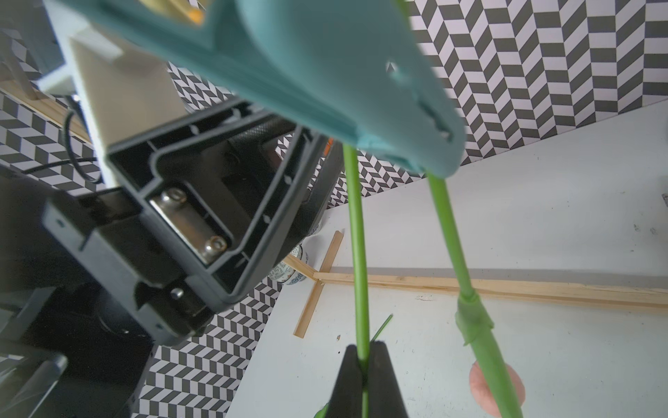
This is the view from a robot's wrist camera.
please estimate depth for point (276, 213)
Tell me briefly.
Roughly 3.3 inches.
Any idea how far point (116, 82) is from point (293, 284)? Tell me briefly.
Around 24.1 inches.
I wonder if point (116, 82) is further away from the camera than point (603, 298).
No
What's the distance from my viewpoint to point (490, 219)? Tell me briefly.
Maybe 15.3 inches.
